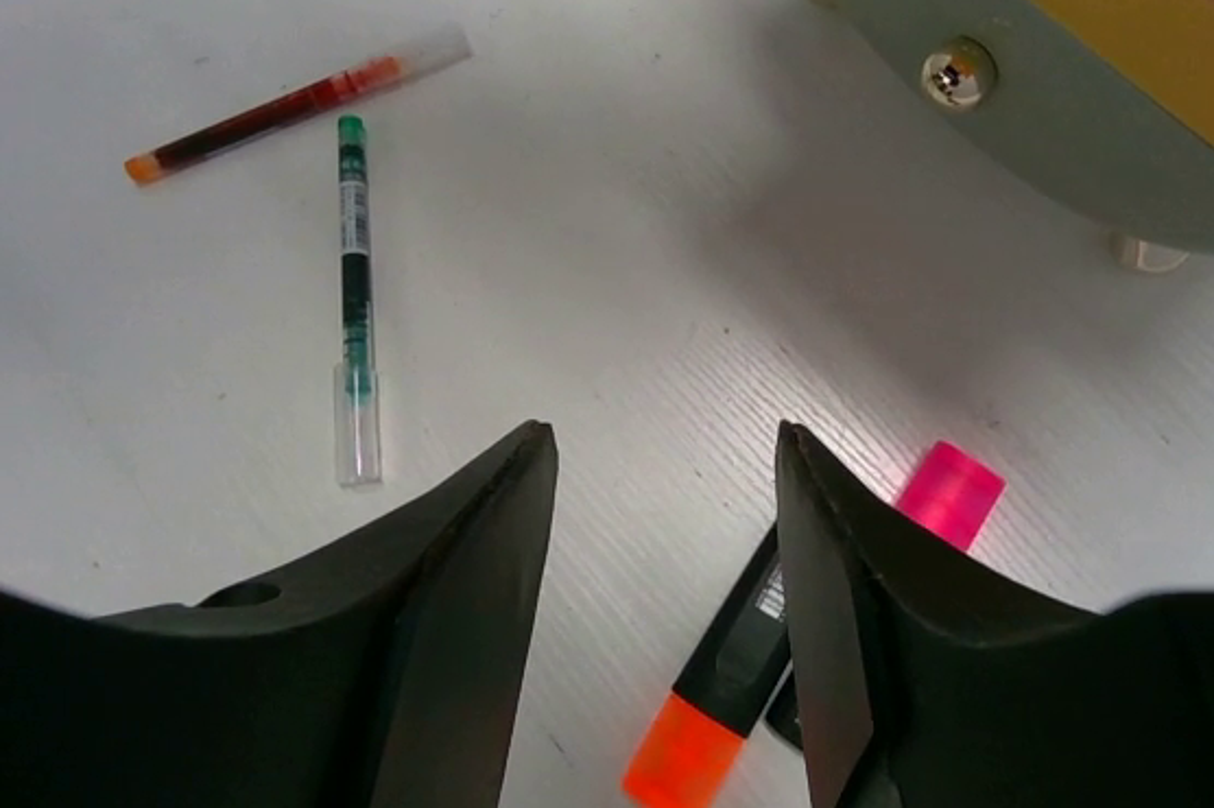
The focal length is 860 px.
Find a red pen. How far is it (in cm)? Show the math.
Position in the image: (287, 103)
Endpoints: (129, 174), (465, 39)
Size in pixels = √((465 − 129)² + (174 − 39)²) = 362 px
Actual size ≈ 14.1 cm
Distance from the camera = focal length × actual size ÷ size in pixels = 860 × 14.1 ÷ 362 = 33.5 cm
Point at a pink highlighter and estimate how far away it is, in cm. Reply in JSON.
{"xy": [944, 496], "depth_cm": 27.0}
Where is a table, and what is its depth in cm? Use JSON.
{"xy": [658, 206], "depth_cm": 31.9}
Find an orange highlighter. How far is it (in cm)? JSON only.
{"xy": [721, 697], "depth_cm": 25.8}
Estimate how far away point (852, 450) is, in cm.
29.0
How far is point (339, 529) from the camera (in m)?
0.293
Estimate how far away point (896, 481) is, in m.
0.286
